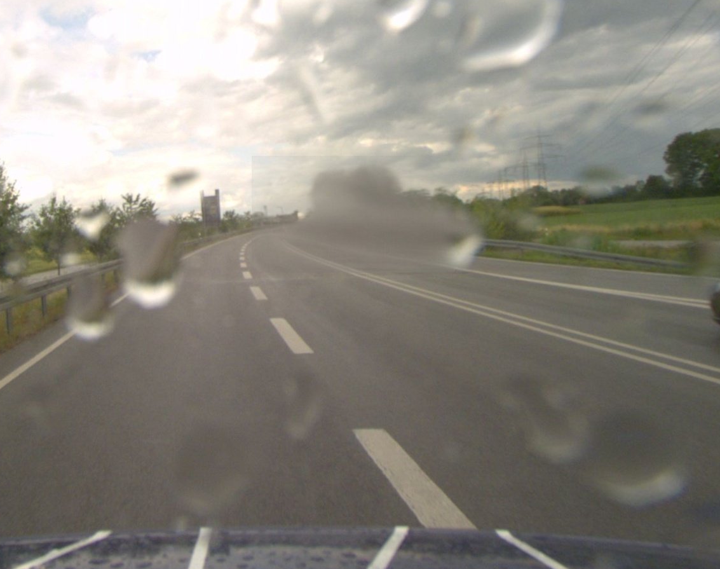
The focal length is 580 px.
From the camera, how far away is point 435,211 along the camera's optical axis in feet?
166

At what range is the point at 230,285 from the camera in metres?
17.4

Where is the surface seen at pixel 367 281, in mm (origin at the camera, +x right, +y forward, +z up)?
(99, 18708, 110)

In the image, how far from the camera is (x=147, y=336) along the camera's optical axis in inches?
356

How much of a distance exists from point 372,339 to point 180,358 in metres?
3.14

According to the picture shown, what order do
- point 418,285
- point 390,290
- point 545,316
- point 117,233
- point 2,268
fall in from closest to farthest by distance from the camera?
point 545,316
point 390,290
point 418,285
point 2,268
point 117,233

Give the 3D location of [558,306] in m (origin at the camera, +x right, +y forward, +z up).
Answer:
(3.81, 13.29, -0.41)

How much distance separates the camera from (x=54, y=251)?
92.2 ft

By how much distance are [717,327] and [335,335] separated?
19.5 ft

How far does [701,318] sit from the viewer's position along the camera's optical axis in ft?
38.4

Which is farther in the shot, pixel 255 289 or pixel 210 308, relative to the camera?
pixel 255 289

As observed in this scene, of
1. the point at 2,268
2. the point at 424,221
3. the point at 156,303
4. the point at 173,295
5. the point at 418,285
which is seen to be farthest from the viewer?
the point at 424,221

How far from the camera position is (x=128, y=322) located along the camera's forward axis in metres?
10.3

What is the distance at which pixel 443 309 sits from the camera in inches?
503

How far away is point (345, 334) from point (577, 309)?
535 centimetres

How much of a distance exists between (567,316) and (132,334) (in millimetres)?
7901

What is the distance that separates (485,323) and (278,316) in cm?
370

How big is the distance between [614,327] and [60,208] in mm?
26915

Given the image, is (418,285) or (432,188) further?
(432,188)

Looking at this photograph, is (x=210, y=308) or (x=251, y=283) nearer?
(x=210, y=308)

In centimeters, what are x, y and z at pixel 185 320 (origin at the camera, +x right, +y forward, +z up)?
(-329, 1062, -72)

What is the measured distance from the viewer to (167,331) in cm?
946

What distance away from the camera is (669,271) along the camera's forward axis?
21.0 metres
